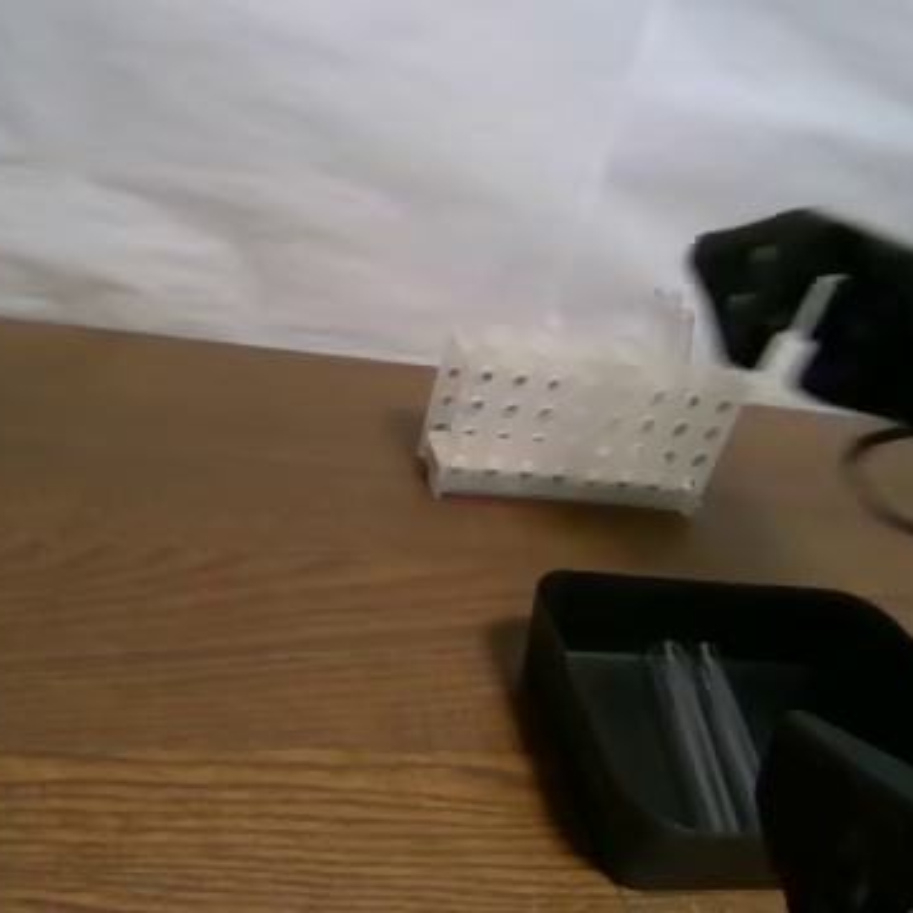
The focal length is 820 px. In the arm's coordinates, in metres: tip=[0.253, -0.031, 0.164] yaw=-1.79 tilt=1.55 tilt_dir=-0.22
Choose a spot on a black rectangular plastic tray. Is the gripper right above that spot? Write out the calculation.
Black rectangular plastic tray: pixel (822, 658)
Spot straight below the gripper: below the picture
Gap right in the picture ≈ 0.252 m
Gap up in the picture ≈ 0.259 m
Picture right, in the arm's axes = (cos(yaw), sin(yaw)) = (cos(-1.79), sin(-1.79)) = (-0.217, -0.976)
Picture up, in the arm's axes = (-sin(yaw), cos(yaw)) = (0.976, -0.217)
Move = gap right · picture right + gap up · picture up = 0.252 · (-0.217, -0.976) + 0.259 · (0.976, -0.217) = (0.198, -0.302) m
Target = tip + move = (0.253, -0.031) + (0.198, -0.302) = (0.451, -0.333) m
Length of the move = √(0.198² + (-0.302)²) = 0.361 m
Lined up (within 0.02 m)? 0.361 ≥ 0.02, so no
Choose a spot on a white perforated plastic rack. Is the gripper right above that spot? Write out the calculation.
White perforated plastic rack: pixel (569, 419)
Spot straight below the gripper: below the picture
Gap right in the picture ≈ 0.129 m
Gap up in the picture ≈ 0.387 m
Picture right, in the arm's axes = (cos(yaw), sin(yaw)) = (cos(-1.79), sin(-1.79)) = (-0.217, -0.976)
Picture up, in the arm's axes = (-sin(yaw), cos(yaw)) = (0.976, -0.217)
Move = gap right · picture right + gap up · picture up = 0.129 · (-0.217, -0.976) + 0.387 · (0.976, -0.217) = (0.350, -0.210) m
Target = tip + move = (0.253, -0.031) + (0.350, -0.210) = (0.603, -0.241) m
Length of the move = √(0.350² + (-0.210)²) = 0.408 m
Lined up (within 0.02 m)? 0.408 ≥ 0.02, so no
